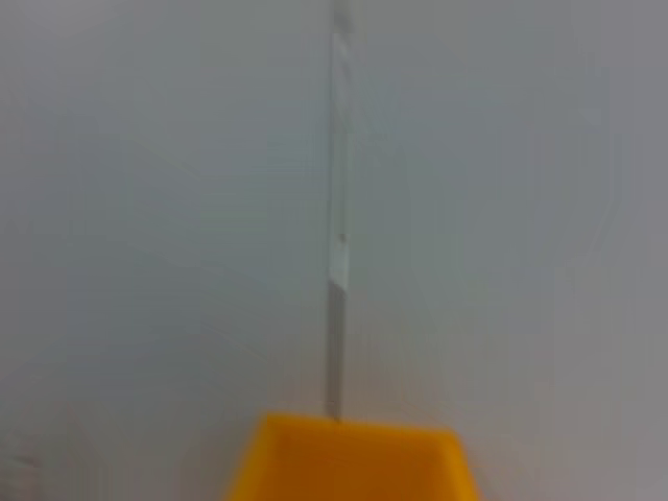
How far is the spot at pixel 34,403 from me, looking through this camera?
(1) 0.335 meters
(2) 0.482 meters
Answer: 2
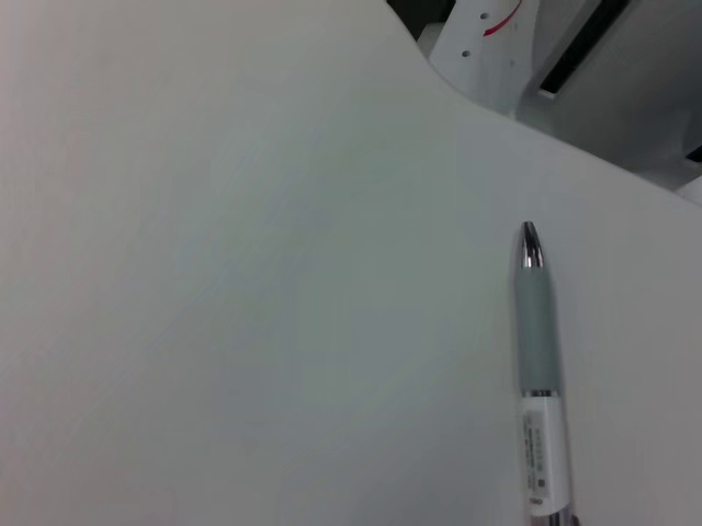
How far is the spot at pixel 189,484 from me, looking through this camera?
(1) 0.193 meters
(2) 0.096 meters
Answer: 1
